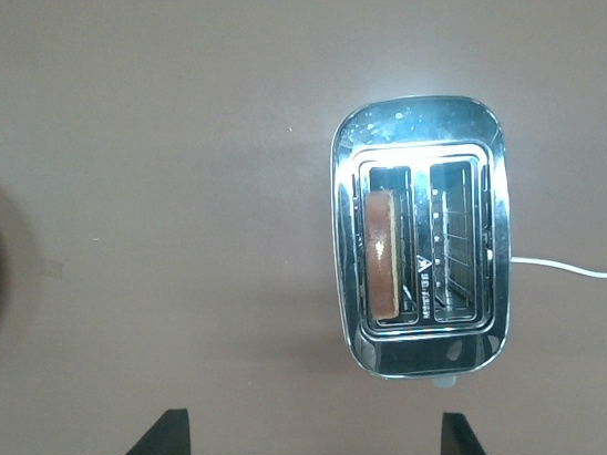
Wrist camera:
To get to the bread, what vertical direction in the photo does the toaster need to move in?
A. down B. up
Answer:
B.
Suppose the fingers open to 9.8 millimetres. Is the bread too wide to slip between them?
A. Yes B. No
Answer:
A.
Right or left? Which way must the toaster be moved for it to appear horizontally centred in the photo?
A. right B. left
Answer:
B.
